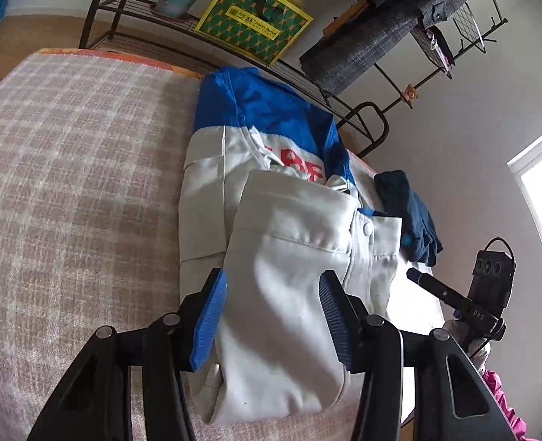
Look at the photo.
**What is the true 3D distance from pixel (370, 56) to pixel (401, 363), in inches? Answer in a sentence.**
The straight-line distance between pixel (370, 56) and pixel (401, 363) is 39.5 inches.

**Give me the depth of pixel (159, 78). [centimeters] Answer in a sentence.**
Pixel (159, 78) has a depth from the camera of 30.7 centimeters.

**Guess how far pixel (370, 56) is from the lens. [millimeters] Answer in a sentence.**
The distance from the camera to pixel (370, 56) is 700 millimeters.

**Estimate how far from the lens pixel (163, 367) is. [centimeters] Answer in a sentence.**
The distance from the camera to pixel (163, 367) is 5.3 centimeters.

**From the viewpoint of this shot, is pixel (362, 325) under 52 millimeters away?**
No.

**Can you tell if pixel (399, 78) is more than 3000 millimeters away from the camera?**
No.

